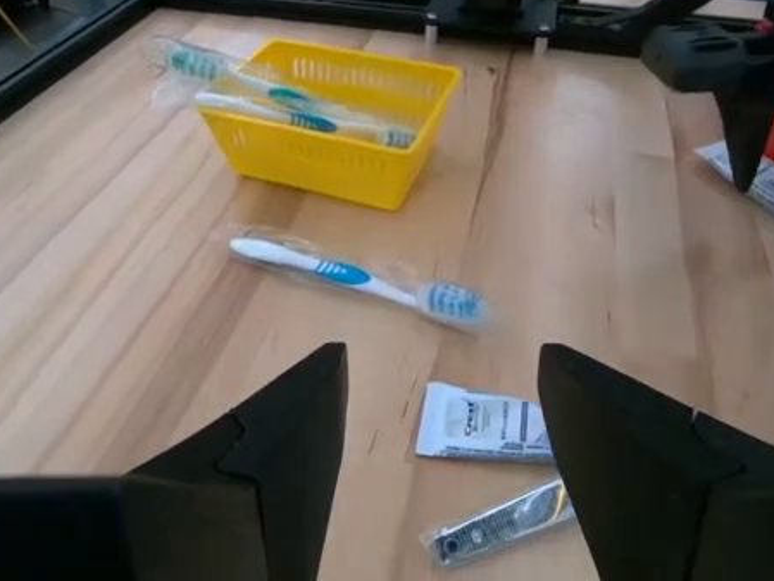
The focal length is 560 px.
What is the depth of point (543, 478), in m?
0.244
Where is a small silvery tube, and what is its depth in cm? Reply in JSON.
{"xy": [469, 538], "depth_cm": 22.2}
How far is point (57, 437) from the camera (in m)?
0.256
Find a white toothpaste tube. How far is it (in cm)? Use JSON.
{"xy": [485, 426], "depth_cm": 25.2}
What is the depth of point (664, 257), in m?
0.341
